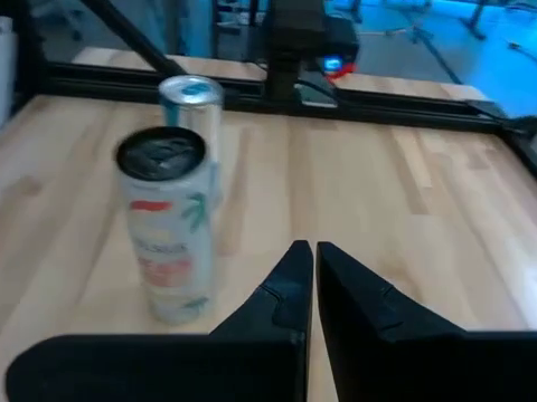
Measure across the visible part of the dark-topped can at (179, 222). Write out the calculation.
True span ~ 5.0 cm
Edge pixels: (129, 232), (208, 217)
Span in pixels = sqrt((208 - 129)**2 + (232 - 217)**2) = 80 px
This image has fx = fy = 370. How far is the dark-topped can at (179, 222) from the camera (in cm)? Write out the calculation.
Depth = focal length * true span / span in pixels = 370 * 5.0 / 80 = 23.1 cm
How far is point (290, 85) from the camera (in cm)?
54.3
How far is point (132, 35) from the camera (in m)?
0.484
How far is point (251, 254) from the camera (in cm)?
36.0
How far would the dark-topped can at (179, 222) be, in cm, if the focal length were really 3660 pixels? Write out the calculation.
Depth = focal length * true span / span in pixels = 3660 * 5.0 / 80 = 228.8 cm
